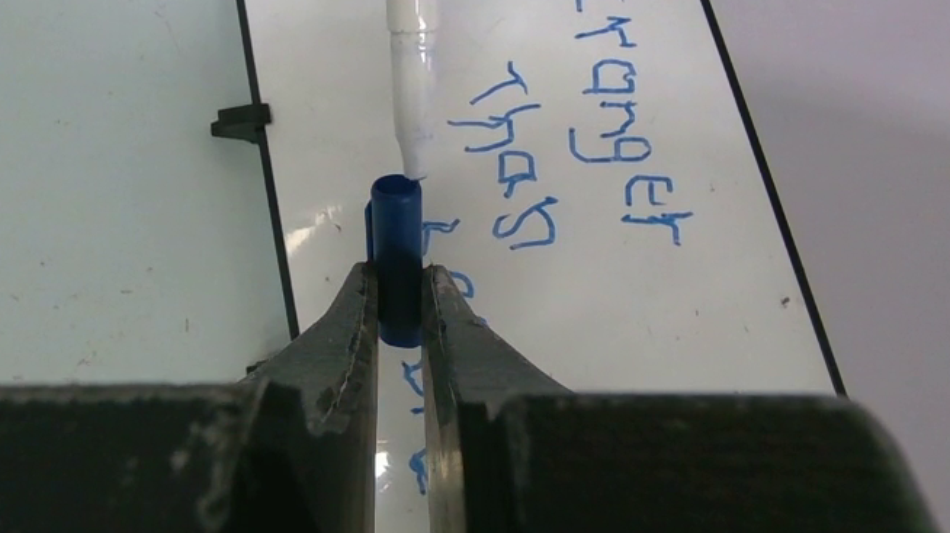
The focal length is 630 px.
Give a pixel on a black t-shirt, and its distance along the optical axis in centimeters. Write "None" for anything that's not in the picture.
None

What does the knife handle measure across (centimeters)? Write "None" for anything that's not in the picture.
None

how long the blue cap in real life
Report lengths in centimeters. Write "None" for anything that's not in the picture.
4.0 centimeters

